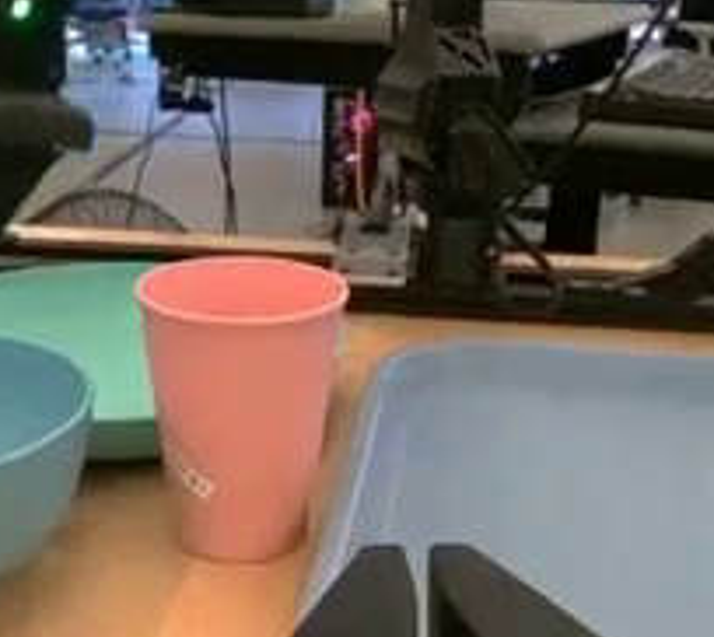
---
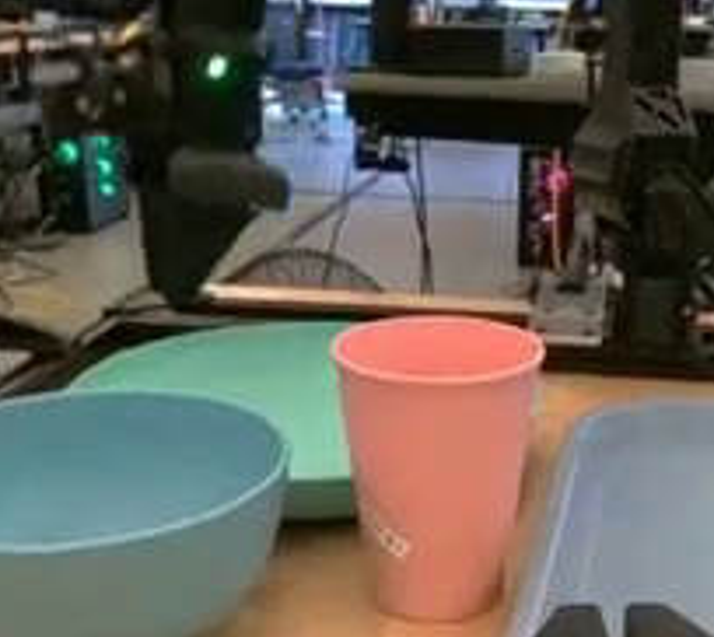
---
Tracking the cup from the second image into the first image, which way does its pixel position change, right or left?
Left

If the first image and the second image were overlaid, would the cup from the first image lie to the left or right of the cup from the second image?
Left

